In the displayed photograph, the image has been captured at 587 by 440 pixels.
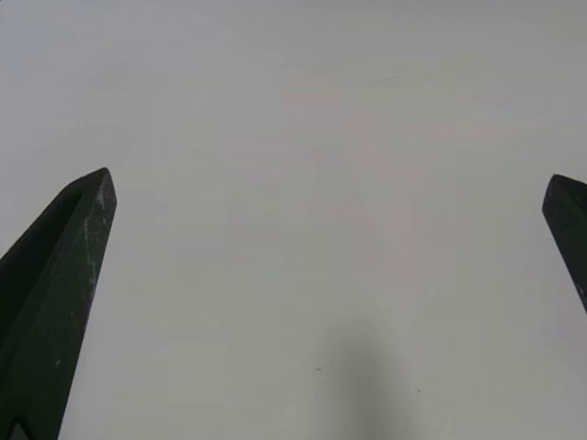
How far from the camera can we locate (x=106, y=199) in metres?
0.117

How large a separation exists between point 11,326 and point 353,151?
20.9 centimetres

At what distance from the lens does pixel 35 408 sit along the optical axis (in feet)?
0.265

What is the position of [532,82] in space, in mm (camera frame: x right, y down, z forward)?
(122, -70, 295)

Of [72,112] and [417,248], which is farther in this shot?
[72,112]

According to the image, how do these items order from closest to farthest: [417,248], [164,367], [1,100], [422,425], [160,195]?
[422,425] < [164,367] < [417,248] < [160,195] < [1,100]

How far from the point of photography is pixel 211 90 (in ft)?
1.054

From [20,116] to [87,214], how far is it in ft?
0.835

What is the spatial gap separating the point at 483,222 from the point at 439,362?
6.7 centimetres

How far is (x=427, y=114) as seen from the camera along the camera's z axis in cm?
28.5

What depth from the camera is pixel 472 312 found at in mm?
205

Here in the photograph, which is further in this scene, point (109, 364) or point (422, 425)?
point (109, 364)

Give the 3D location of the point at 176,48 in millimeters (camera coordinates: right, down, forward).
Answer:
(-73, -107, 358)

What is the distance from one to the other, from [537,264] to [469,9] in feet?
0.657

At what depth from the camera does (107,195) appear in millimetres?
117

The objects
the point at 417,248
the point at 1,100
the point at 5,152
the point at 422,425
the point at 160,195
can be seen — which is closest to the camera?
the point at 422,425

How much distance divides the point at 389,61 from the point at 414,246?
0.136 m

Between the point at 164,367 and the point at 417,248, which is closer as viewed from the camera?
the point at 164,367

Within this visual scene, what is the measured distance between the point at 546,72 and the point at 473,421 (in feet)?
0.654

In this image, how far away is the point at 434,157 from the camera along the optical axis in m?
0.263

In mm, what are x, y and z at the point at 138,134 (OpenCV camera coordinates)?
(-81, -45, 300)

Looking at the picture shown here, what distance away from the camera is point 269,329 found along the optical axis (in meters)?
0.208

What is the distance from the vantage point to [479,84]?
29.9 centimetres
